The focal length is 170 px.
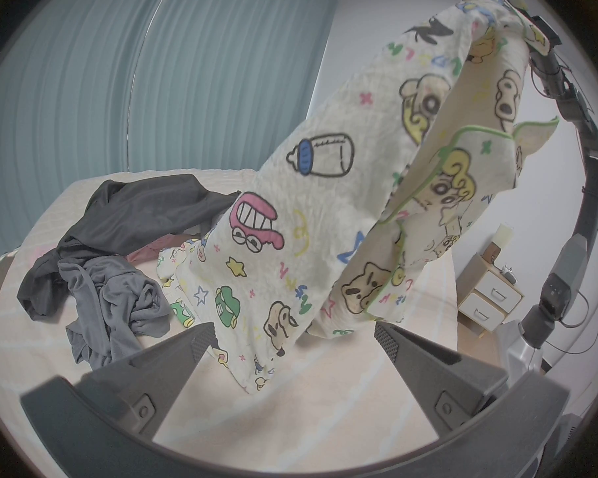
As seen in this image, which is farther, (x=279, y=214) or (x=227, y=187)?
(x=227, y=187)

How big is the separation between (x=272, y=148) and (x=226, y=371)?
1884 mm

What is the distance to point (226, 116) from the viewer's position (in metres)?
1.15

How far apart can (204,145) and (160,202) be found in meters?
1.22

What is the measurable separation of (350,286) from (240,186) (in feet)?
2.62

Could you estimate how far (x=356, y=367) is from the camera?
199 millimetres

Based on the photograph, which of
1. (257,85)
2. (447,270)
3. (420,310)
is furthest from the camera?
(257,85)

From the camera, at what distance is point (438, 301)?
0.37 metres

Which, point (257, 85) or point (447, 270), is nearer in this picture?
point (447, 270)

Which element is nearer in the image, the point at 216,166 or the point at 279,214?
the point at 279,214

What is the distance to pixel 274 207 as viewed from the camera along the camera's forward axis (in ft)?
0.36

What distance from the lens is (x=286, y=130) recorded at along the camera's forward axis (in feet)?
5.51

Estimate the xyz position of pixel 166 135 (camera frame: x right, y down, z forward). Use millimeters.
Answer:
(-937, -747, 899)

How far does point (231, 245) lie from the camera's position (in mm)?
138

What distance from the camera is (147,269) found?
244 mm

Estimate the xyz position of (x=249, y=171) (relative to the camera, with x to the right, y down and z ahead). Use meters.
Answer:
(-0.374, -0.517, 1.214)

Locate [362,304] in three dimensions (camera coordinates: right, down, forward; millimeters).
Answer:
(57, 58, 140)

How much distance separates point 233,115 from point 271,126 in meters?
0.44

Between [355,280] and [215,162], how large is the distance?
1565mm

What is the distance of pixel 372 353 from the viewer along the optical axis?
0.22 meters

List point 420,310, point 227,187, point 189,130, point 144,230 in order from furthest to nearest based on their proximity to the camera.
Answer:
point 189,130, point 227,187, point 420,310, point 144,230

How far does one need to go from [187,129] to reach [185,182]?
1.07 m

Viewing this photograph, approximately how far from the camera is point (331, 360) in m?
0.20
